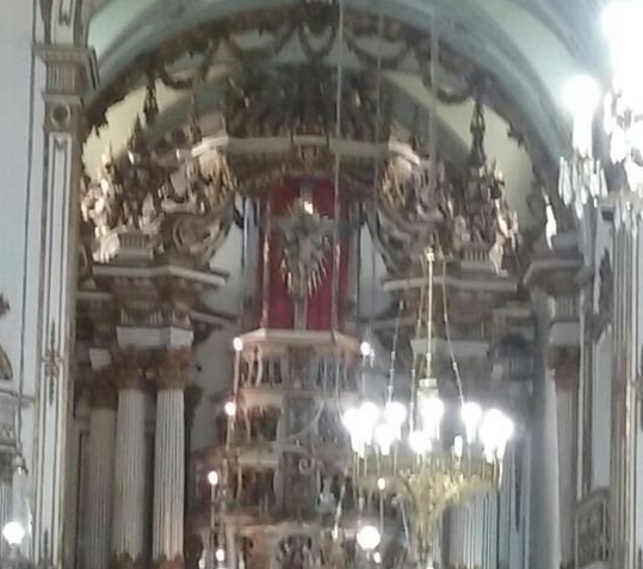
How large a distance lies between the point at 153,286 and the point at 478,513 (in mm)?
4775

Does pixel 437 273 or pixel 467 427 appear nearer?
pixel 467 427

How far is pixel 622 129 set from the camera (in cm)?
972

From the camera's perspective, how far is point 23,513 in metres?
17.5

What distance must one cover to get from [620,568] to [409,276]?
8.93m

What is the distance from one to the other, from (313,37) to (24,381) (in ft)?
29.4

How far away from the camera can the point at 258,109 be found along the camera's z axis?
26.1 m

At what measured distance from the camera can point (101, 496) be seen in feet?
82.8

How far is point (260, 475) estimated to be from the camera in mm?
25279

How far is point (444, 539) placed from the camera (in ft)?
83.9

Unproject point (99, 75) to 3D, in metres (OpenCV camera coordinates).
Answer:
(-2.41, -2.27, 23.37)

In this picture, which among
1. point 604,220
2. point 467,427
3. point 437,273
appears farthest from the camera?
point 437,273

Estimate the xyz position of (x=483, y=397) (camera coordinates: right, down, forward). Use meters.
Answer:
(1.99, 1.39, 26.14)

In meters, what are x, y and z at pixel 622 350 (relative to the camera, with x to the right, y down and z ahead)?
(2.58, 0.56, 18.24)

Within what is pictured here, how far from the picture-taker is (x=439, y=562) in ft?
83.1

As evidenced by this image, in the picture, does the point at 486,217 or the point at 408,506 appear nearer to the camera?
the point at 408,506

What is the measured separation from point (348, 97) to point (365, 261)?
220cm

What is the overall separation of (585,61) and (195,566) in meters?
7.85

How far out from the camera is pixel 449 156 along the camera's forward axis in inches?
1044

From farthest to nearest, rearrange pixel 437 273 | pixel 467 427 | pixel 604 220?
pixel 437 273 > pixel 604 220 > pixel 467 427

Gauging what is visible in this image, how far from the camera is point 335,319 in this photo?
26172 mm

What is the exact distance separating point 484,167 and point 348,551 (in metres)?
4.96
